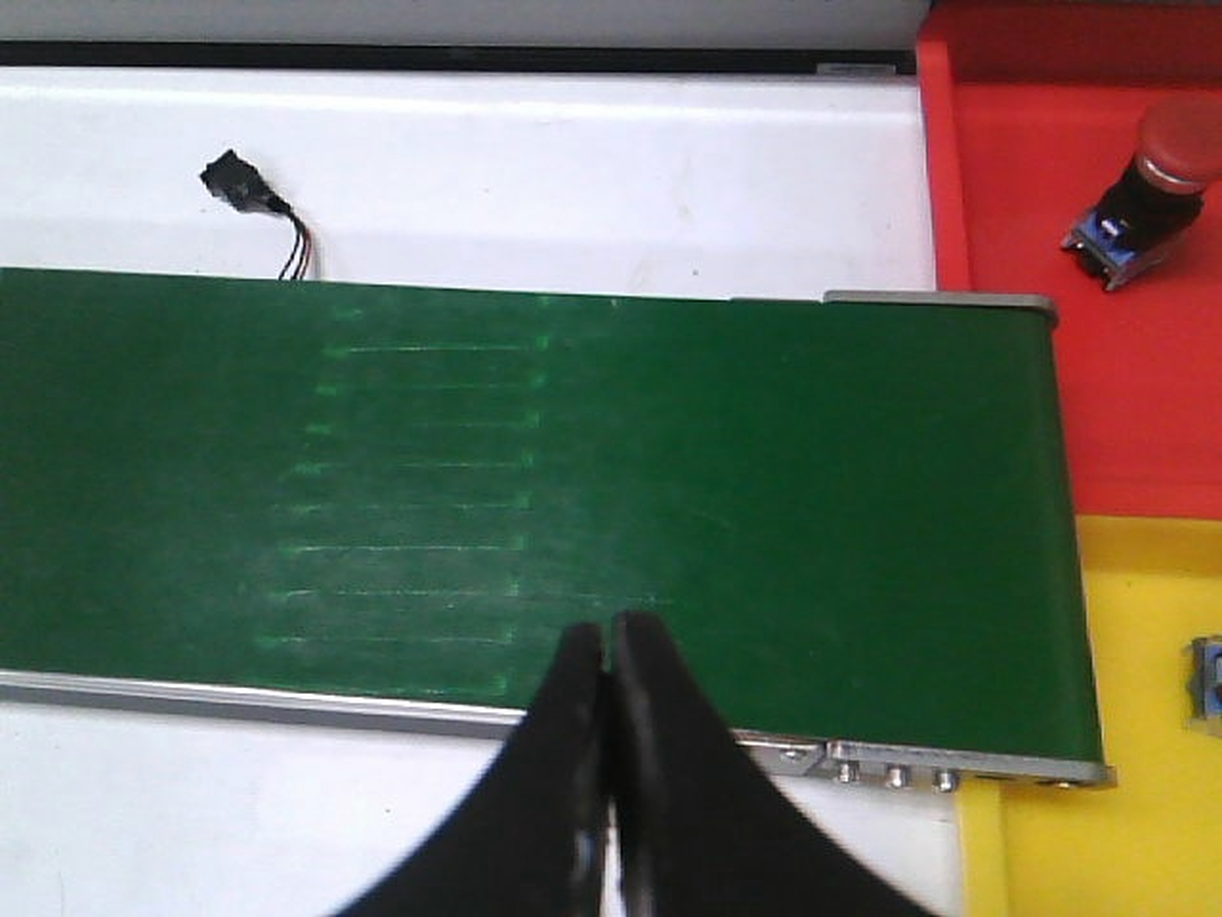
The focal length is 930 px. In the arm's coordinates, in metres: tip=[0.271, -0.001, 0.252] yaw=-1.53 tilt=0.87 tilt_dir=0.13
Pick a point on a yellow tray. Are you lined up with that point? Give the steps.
Yellow tray: at (1131, 849)
Going straight down, the gripper lands at: (687, 841)
Offset right in the image ≈ 0.141 m
Offset up in the image ≈ -0.001 m
Image right, in the arm's axes = (cos(yaw), sin(yaw)) = (cos(-1.53), sin(-1.53)) = (0.041, -0.999)
Image up, in the arm's axes = (-sin(yaw), cos(yaw)) = (0.999, 0.041)
Move = offset right · image right + offset up · image up = 0.141 · (0.041, -0.999) + (-0.001) · (0.999, 0.041) = (0.005, -0.141) m
New position = tip + move = (0.271, -0.001) + (0.005, -0.141) = (0.276, -0.142) m
Distance to move = √(0.005² + (-0.141)²) = 0.141 m
Lined up (within 0.02 m)? 0.141 ≥ 0.02, so no
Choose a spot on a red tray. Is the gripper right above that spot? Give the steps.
Red tray: at (1037, 90)
Going straight down, the gripper lands at: (687, 841)
Offset right in the image ≈ 0.182 m
Offset up in the image ≈ 0.323 m
Image right, in the arm's axes = (cos(yaw), sin(yaw)) = (cos(-1.53), sin(-1.53)) = (0.041, -0.999)
Image up, in the arm's axes = (-sin(yaw), cos(yaw)) = (0.999, 0.041)
Move = offset right · image right + offset up · image up = 0.182 · (0.041, -0.999) + 0.323 · (0.999, 0.041) = (0.330, -0.169) m
New position = tip + move = (0.271, -0.001) + (0.330, -0.169) = (0.601, -0.170) m
Distance to move = √(0.330² + (-0.169)²) = 0.371 m
Lined up (within 0.02 m)? 0.371 ≥ 0.02, so no
